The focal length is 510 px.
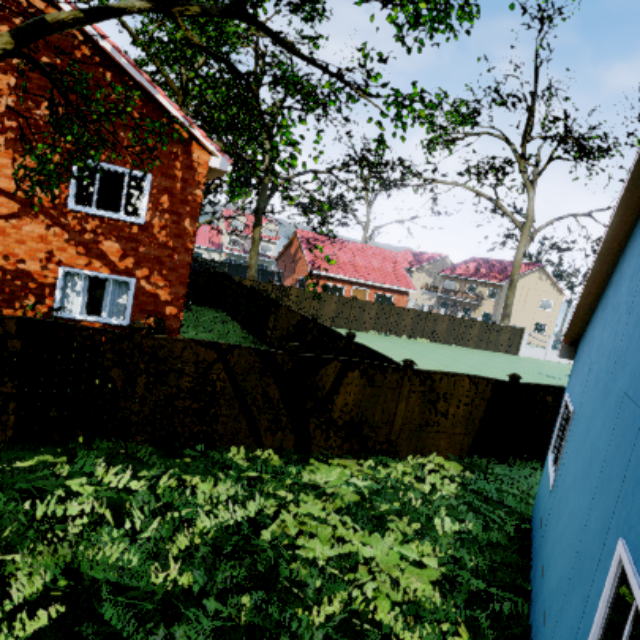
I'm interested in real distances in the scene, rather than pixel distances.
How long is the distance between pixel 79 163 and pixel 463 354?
103ft

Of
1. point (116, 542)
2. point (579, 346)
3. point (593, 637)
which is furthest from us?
point (579, 346)

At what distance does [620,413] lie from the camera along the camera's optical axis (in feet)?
16.3

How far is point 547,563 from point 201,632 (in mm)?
4692

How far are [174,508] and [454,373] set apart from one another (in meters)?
7.55

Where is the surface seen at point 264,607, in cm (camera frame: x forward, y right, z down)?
(630, -70, 364)

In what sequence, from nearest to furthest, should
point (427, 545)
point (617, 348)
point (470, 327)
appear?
point (617, 348)
point (427, 545)
point (470, 327)

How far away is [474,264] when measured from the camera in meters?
71.3

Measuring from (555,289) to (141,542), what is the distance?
66785 mm

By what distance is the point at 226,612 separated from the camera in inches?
237

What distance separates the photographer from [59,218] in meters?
13.8

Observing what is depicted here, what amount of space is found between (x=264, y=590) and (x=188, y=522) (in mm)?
1978

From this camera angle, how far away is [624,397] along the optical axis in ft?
16.2

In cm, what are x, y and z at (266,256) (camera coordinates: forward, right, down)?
(7697, -818, -948)

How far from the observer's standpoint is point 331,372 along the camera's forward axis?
11584 millimetres

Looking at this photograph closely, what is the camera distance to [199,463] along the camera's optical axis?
10.2 metres

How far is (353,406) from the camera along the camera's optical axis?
12.0 metres

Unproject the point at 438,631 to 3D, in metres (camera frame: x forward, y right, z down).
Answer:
(6.37, 1.51, 3.99)

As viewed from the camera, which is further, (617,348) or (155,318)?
(155,318)

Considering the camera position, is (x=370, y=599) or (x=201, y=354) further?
(x=201, y=354)

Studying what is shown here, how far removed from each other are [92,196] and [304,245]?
103 ft

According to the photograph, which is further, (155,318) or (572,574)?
(155,318)

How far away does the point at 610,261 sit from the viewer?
809cm
